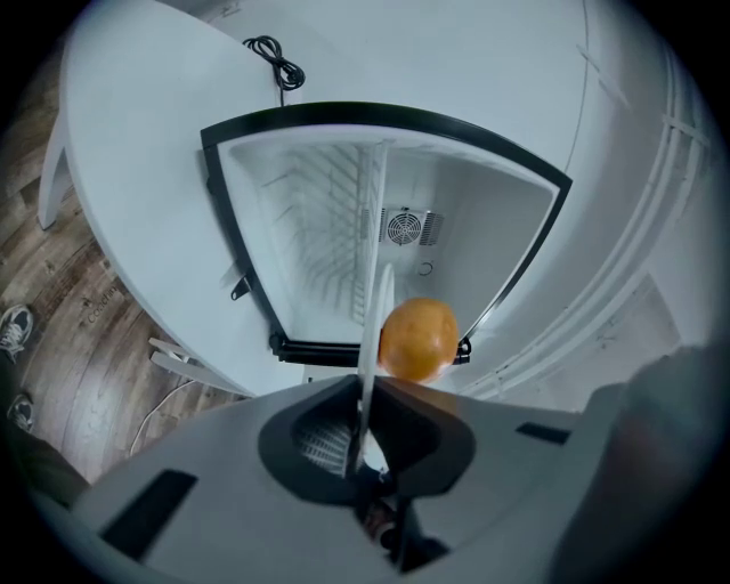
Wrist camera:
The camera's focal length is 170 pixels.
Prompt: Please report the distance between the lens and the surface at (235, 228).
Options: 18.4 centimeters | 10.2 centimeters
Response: 18.4 centimeters

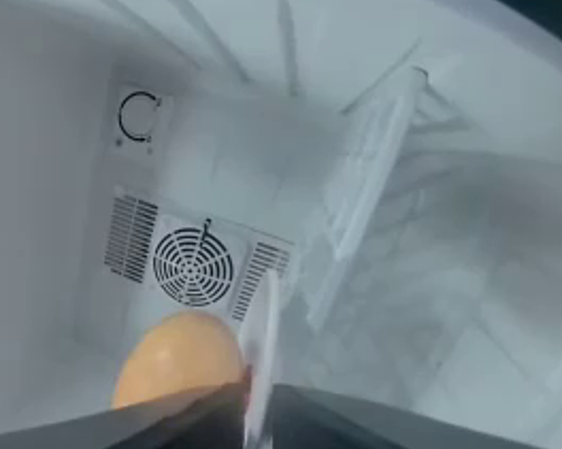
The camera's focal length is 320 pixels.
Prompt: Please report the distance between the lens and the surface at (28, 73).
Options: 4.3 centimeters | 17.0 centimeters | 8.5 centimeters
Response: 17.0 centimeters

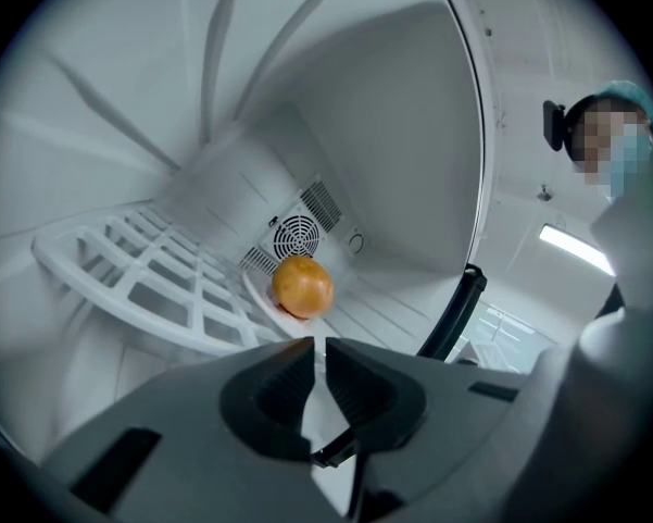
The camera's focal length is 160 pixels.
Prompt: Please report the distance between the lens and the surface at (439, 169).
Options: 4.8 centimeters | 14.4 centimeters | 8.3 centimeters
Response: 14.4 centimeters

